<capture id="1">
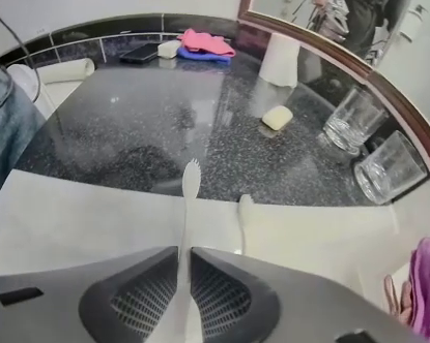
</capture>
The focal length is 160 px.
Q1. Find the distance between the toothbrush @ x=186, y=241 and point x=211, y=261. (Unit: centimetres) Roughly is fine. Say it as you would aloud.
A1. Four centimetres.

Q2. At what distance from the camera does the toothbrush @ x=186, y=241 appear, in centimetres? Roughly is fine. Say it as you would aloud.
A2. Thirteen centimetres.

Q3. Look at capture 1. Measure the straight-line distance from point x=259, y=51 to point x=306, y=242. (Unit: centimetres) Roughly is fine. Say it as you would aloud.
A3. Forty-nine centimetres.

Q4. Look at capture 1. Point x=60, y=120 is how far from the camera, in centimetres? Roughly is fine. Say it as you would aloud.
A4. Sixteen centimetres.

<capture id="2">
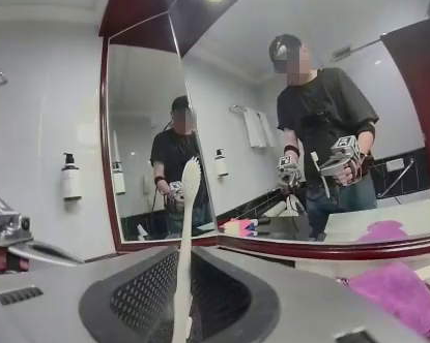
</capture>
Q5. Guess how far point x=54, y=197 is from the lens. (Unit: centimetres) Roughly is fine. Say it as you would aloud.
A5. Thirty-six centimetres.

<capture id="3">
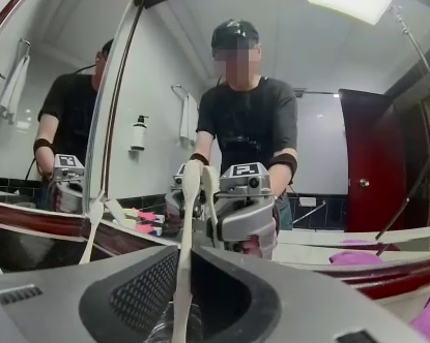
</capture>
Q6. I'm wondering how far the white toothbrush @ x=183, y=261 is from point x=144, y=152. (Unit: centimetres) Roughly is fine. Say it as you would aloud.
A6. Seventy-three centimetres.

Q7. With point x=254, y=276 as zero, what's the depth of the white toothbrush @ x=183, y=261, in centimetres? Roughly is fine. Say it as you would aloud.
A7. Three centimetres.

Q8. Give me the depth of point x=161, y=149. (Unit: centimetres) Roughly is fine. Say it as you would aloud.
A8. Eighty-eight centimetres.

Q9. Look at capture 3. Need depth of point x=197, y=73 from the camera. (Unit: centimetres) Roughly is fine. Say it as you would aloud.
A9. One hundred thirty-nine centimetres.

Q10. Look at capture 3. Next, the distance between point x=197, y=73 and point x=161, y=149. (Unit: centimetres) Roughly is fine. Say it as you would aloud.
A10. One hundred one centimetres.

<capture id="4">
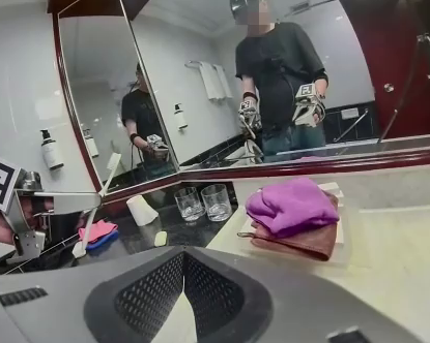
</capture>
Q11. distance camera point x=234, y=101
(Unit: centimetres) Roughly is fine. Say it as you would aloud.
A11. One hundred seventy centimetres.

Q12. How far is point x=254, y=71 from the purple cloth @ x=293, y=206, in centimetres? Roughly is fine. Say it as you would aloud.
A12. Ninety-two centimetres.

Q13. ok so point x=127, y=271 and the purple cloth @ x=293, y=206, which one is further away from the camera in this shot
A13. The purple cloth @ x=293, y=206.

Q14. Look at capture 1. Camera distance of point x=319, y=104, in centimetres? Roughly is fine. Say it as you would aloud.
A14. Thirty-three centimetres.

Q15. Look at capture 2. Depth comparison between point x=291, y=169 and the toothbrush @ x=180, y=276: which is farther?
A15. Point x=291, y=169.

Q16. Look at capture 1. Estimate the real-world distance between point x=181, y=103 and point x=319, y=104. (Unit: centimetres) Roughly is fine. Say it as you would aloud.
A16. Thirty-two centimetres.

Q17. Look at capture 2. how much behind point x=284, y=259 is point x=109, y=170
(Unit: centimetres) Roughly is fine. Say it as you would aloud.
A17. Eighteen centimetres.

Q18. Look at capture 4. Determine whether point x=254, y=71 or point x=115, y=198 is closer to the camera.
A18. Point x=115, y=198.

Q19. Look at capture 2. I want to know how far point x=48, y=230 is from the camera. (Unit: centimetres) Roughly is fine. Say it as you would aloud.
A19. Thirty-three centimetres.

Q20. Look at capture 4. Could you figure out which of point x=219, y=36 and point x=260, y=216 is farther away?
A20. Point x=219, y=36.

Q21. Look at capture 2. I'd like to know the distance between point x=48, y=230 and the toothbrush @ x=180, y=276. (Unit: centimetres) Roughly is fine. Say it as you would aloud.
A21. Fifty-nine centimetres.

